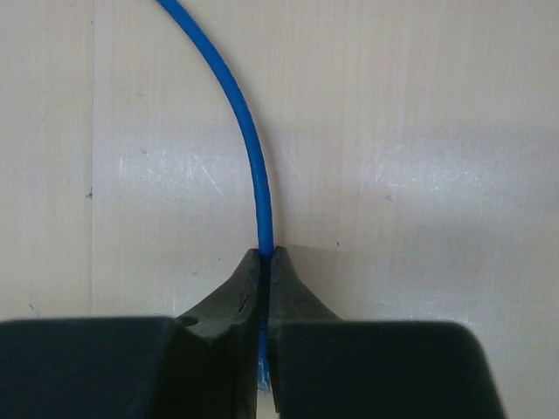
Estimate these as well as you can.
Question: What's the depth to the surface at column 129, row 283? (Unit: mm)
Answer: about 158 mm

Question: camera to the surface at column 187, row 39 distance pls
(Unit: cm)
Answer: about 14.6 cm

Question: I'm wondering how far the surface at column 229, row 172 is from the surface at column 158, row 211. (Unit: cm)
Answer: about 3.7 cm

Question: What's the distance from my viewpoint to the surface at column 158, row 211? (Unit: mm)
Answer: about 154 mm

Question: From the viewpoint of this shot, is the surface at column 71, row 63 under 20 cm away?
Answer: yes

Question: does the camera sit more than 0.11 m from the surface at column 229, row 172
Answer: yes

